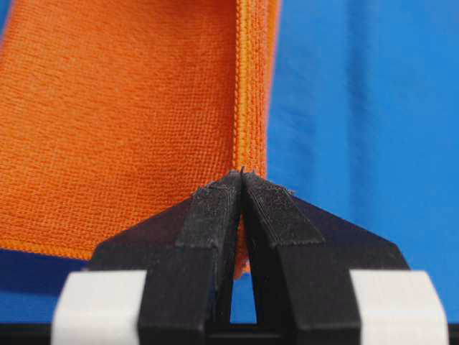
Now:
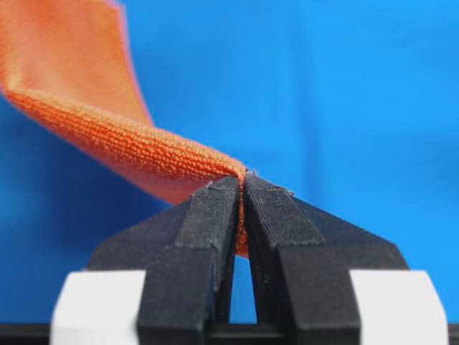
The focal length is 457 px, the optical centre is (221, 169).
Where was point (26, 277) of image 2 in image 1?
out of view
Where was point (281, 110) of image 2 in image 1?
out of view
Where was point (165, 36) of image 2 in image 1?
out of view
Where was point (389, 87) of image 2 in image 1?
out of view
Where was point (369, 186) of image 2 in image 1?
[420, 15]
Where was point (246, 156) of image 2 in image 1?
out of view
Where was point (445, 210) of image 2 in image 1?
out of view
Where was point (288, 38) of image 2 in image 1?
out of view
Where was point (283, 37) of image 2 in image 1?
out of view
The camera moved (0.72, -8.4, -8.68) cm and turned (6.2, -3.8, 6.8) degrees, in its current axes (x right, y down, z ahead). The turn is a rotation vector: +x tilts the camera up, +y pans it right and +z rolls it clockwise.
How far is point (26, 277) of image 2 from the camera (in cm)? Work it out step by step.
In image 1: out of view, so can't triangulate
Depth by eye ≈ 31.7 cm
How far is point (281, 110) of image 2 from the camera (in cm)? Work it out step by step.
In image 1: out of view, so can't triangulate
Depth by eye ≈ 35.3 cm
